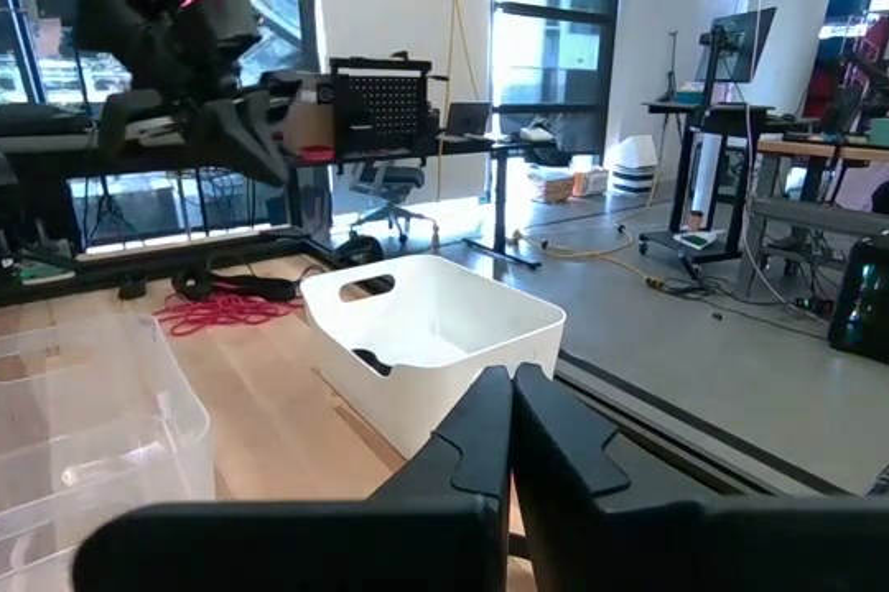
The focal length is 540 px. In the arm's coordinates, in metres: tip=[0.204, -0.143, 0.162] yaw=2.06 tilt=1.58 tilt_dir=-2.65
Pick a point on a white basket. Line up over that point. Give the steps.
White basket: at (451, 326)
Where the gripper would land: below the picture
Offset right in the picture ≈ -0.020 m
Offset up in the picture ≈ 0.375 m
Picture right, in the arm's axes = (cos(yaw), sin(yaw)) = (cos(2.06), sin(2.06)) = (-0.470, 0.883)
Picture up, in the arm's axes = (-sin(yaw), cos(yaw)) = (-0.883, -0.470)
Move = offset right × picture right + offset up × picture up = -0.020 × (-0.470, 0.883) + 0.375 × (-0.883, -0.470) = (-0.322, -0.194) m
New position = tip + move = (0.204, -0.143) + (-0.322, -0.194) = (-0.118, -0.337) m
Length of the move = √((-0.322)² + (-0.194)²) = 0.376 m
Lined up before the move (within 0.02 m)? 0.376 ≥ 0.02, so no
